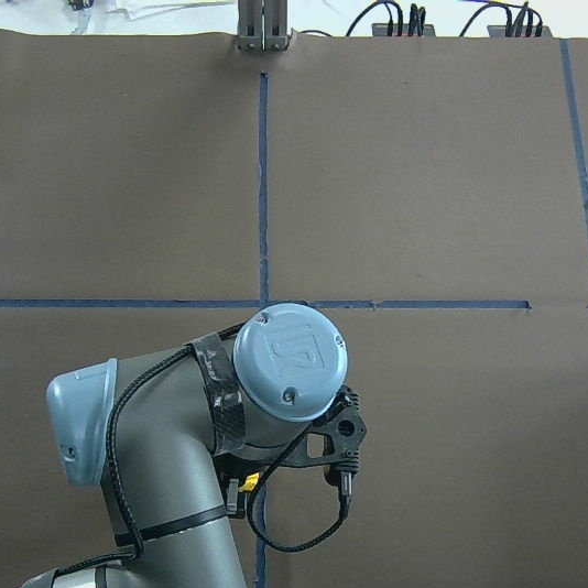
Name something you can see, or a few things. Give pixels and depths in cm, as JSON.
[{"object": "aluminium frame post", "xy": [250, 19], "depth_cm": 98.4}]
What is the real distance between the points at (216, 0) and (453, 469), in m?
0.841
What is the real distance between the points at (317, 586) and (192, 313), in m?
0.340
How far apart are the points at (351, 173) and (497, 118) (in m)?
0.206
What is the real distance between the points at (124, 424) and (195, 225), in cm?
50.9
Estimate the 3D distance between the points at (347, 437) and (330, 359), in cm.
17.3
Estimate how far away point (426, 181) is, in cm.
96.6
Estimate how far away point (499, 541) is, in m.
0.801
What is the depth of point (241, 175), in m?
0.966
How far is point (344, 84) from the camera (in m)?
1.019
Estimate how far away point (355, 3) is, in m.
1.196
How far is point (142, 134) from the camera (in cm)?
98.1
